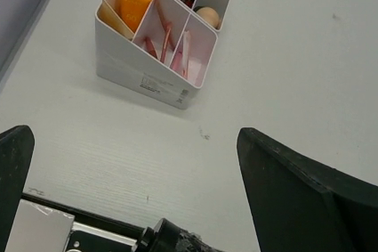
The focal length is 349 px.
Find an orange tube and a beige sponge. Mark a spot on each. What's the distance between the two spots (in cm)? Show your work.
Orange tube: at (133, 5), depth ≈ 43.9 cm
Beige sponge: at (207, 16), depth ≈ 49.8 cm
Difference across the image ≈ 10.4 cm
Depth difference = 49.8 - 43.9 = 5.9 cm
Distance = √(difference across the image² + depth difference²) = √(10.4² + 5.9²) = 12.0 cm
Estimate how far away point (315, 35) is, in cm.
59.6
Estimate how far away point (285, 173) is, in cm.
9.8
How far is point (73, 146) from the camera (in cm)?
44.9
